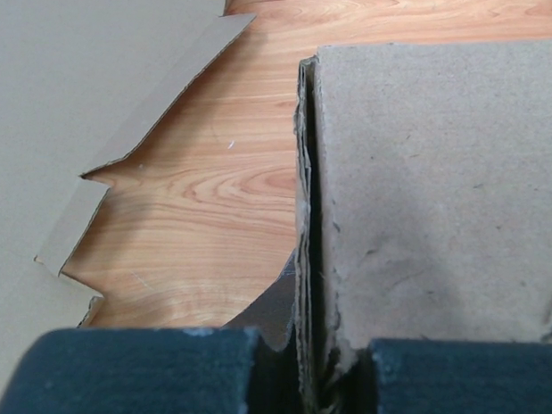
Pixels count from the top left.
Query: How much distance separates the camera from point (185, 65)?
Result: 299 mm
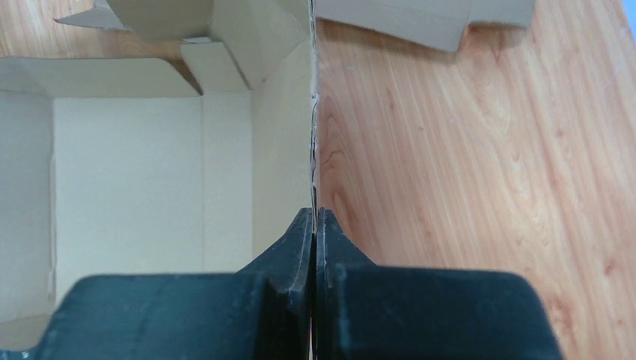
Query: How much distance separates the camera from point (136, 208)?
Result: 357 mm
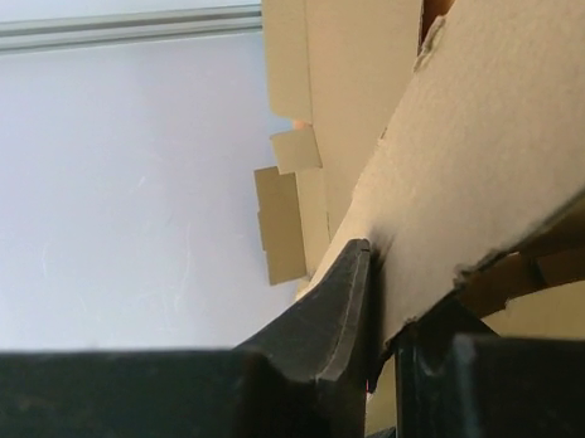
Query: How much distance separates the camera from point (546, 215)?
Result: 74 mm
